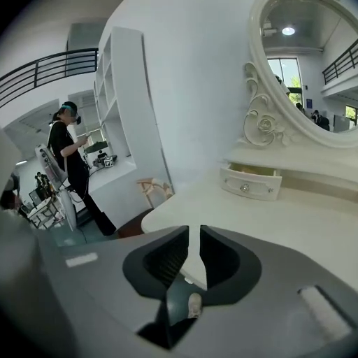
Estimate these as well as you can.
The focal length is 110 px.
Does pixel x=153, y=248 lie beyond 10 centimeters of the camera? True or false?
false
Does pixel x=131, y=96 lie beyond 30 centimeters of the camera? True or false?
true
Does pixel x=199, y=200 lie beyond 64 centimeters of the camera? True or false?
false
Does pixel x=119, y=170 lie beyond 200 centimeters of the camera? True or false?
false
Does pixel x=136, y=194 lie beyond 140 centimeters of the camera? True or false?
false
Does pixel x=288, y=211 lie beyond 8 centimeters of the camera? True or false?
true
